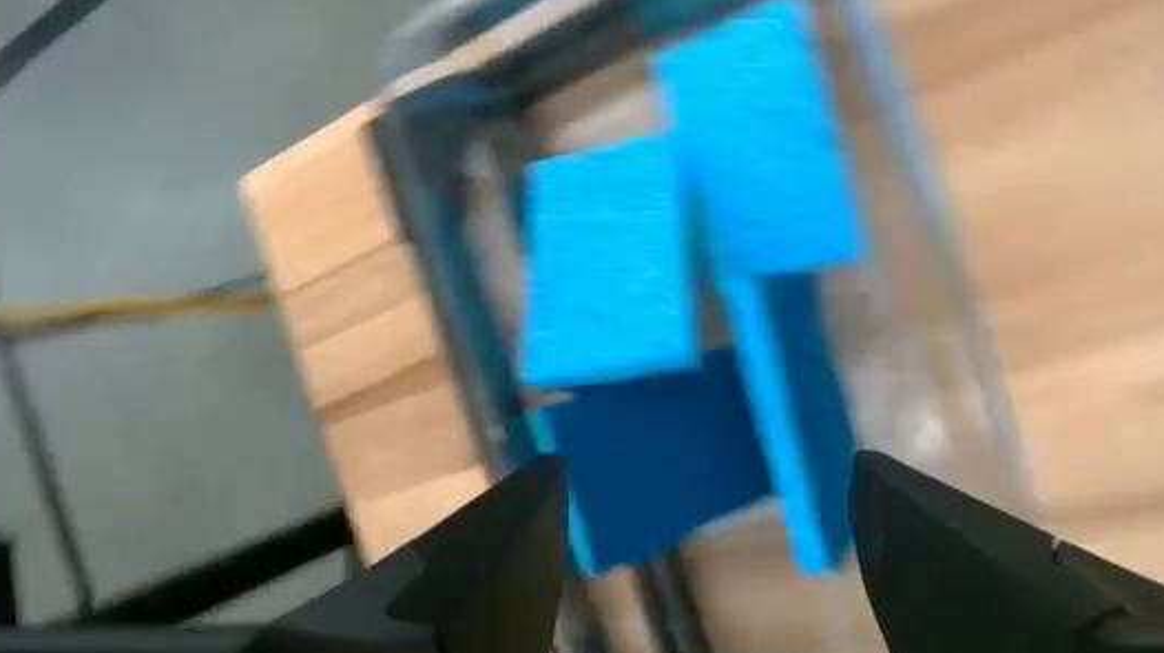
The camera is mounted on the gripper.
Q1. For a 3 inches opening, is the blue sponge near (611,299) narrow enough? Format: JSON
A1. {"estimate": true}

Q2. How far away from the viewer does the blue sponge near (611,299) sit (inches)? Round it. Format: JSON
A2. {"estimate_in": 10}

